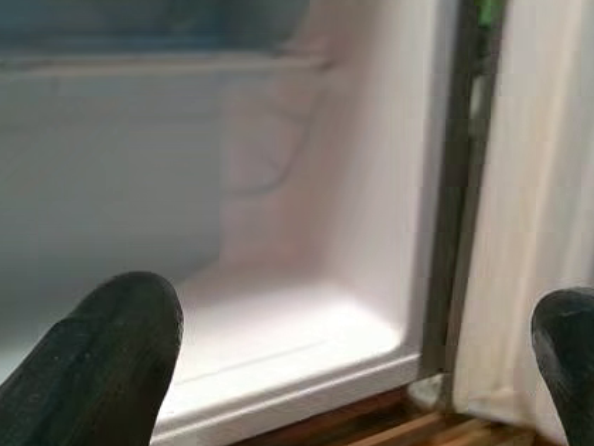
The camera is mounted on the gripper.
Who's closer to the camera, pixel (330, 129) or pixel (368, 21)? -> pixel (368, 21)
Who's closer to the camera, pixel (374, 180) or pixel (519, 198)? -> pixel (519, 198)
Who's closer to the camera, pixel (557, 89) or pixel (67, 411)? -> pixel (67, 411)
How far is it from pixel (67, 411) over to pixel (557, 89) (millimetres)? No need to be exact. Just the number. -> 268
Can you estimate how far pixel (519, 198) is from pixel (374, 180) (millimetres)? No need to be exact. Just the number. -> 143
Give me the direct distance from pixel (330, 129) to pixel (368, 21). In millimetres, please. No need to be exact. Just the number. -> 98
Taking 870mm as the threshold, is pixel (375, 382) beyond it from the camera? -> No
